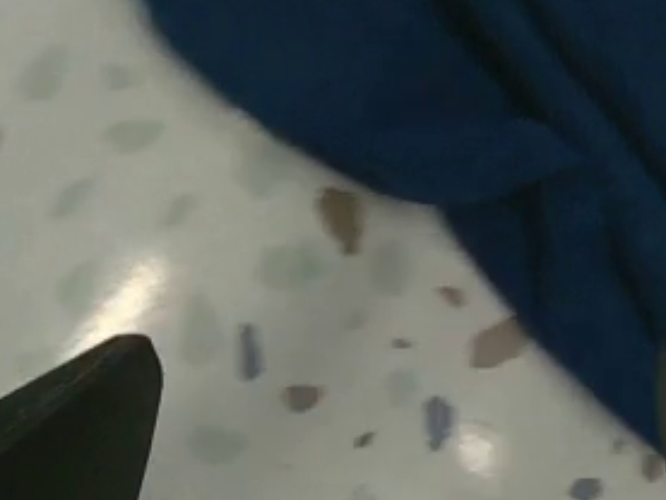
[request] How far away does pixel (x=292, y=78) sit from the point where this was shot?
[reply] 25.7 cm
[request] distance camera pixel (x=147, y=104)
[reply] 26.8 cm
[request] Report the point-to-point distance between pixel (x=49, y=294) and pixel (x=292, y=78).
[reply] 9.0 cm
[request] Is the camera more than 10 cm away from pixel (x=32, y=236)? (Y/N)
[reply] Y
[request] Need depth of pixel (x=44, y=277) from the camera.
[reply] 27.1 cm
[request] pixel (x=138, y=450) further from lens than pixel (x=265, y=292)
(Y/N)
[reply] N
